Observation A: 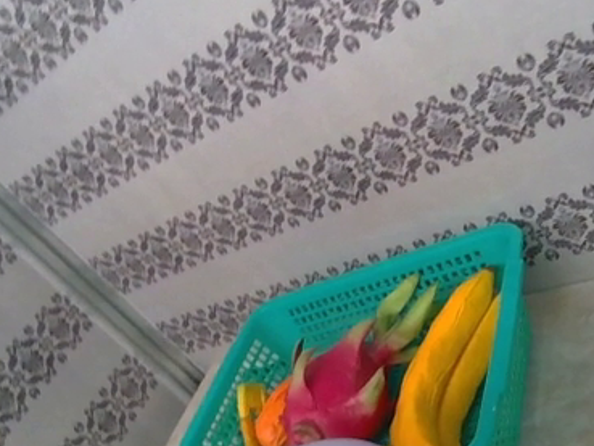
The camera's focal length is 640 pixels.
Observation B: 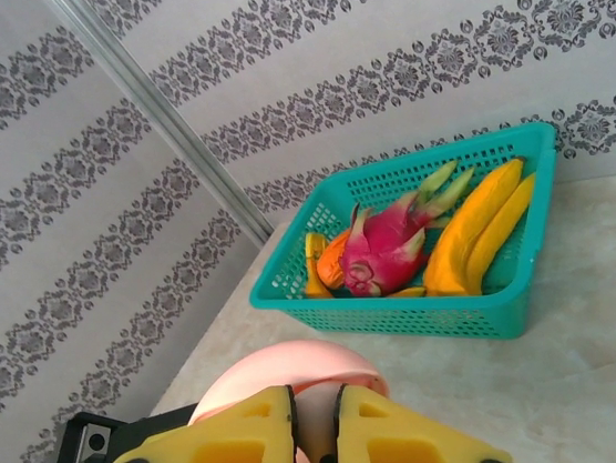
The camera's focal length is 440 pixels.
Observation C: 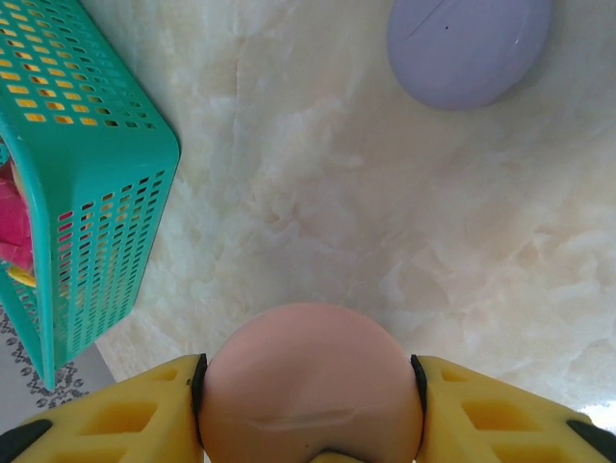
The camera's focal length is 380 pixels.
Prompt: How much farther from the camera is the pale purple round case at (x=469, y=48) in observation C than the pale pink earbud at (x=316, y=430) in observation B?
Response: 0.026 m

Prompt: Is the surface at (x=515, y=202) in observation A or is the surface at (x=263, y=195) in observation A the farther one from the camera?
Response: the surface at (x=263, y=195) in observation A

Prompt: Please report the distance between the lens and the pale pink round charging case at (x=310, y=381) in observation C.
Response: 0.076 m

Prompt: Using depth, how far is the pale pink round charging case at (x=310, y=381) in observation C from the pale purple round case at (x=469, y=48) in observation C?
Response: 0.105 m

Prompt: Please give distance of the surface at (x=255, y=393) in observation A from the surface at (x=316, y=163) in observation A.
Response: 0.254 m

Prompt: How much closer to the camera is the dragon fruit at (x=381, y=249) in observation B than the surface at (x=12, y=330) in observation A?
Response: 0.313 m

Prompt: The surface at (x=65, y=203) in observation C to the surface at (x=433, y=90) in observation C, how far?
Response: 0.189 m

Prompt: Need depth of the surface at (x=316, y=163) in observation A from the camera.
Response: 0.639 m

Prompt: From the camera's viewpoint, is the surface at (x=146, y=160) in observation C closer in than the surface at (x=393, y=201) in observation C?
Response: no

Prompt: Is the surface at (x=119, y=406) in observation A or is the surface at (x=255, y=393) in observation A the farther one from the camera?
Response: the surface at (x=119, y=406) in observation A

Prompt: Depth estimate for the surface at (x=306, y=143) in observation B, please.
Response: 0.720 m

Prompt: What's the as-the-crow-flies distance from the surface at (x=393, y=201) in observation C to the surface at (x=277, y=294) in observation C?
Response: 0.114 m

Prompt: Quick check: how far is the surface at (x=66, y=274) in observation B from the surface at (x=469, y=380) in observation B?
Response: 0.600 m

